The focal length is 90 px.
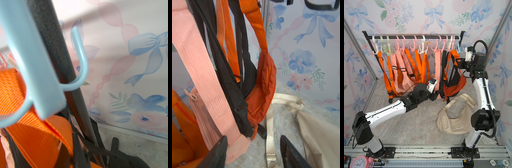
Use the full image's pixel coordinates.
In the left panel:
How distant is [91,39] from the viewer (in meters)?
0.292

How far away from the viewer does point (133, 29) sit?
243 millimetres

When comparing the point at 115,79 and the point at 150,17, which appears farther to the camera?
the point at 115,79

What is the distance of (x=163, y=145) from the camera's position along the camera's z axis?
420 mm

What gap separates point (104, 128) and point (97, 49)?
1.289 feet

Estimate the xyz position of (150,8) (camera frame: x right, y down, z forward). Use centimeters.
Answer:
(13.5, -14.6, 21.3)

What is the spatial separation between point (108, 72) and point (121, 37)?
0.369ft

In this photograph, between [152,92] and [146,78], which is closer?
[146,78]

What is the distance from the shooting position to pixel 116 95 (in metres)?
0.397

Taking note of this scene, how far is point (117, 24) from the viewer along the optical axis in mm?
247

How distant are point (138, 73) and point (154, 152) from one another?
31.8cm

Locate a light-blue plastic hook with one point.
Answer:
[37, 72]

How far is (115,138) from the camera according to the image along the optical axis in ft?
1.479

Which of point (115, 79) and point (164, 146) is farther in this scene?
point (164, 146)

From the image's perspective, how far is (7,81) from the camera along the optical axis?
0.194ft

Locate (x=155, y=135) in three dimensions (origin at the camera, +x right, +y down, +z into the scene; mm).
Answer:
(313, 212, 457)

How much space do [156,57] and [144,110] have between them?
20.7 cm

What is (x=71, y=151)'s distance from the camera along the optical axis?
67mm
